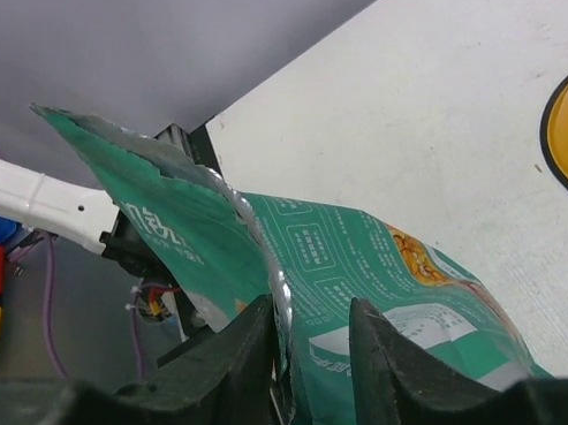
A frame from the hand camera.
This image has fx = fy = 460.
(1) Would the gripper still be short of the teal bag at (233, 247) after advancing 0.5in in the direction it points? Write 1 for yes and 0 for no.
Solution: 1
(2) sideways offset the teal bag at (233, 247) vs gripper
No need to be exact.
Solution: I'd say 1in left.
